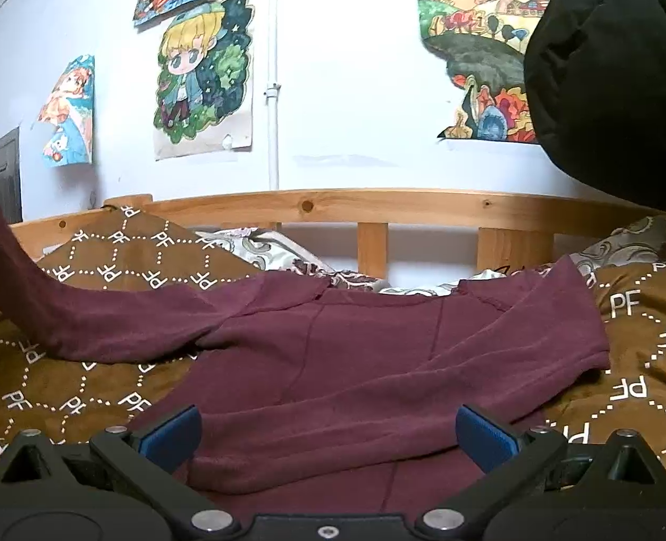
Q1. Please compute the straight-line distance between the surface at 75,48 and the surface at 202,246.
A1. about 87.7 cm

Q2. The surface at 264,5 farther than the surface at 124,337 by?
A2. about 24.1 cm

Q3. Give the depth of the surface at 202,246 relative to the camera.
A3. about 59.1 cm

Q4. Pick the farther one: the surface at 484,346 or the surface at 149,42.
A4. the surface at 149,42

